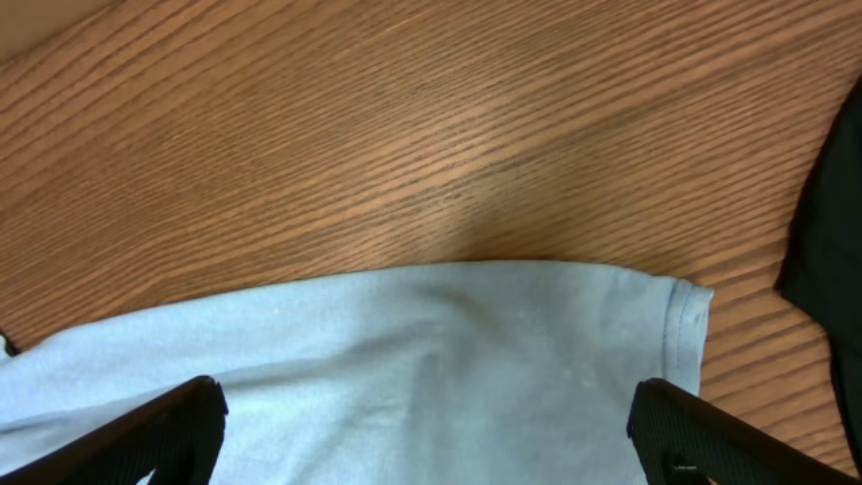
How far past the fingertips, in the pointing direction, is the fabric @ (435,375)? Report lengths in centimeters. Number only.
10.5
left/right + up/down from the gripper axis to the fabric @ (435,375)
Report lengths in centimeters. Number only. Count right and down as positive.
(0.4, 8.6)
